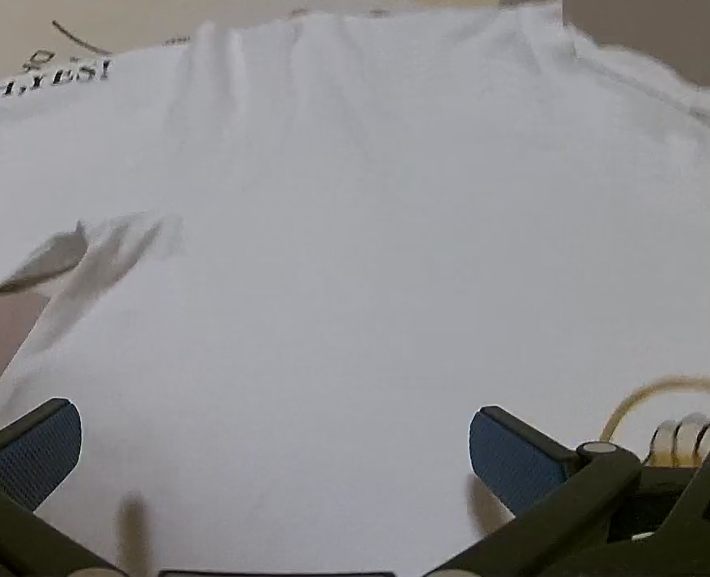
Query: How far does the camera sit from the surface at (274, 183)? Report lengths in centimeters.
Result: About 24.1cm
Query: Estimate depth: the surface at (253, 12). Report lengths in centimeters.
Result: About 31.6cm
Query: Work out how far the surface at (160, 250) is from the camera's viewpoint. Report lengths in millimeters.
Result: About 225mm
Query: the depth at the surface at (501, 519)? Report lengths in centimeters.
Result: About 17.1cm
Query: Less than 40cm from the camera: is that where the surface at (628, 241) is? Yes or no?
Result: Yes
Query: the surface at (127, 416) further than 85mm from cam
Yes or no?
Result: Yes
